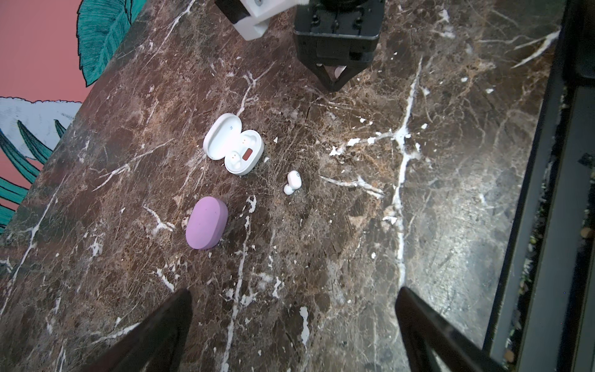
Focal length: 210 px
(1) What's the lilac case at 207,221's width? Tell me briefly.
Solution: About 44mm, judging by the image.
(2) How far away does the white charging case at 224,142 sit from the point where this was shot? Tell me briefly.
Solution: I'd say 266mm.
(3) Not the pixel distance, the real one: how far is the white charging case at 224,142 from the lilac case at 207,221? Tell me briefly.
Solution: It comes to 93mm.
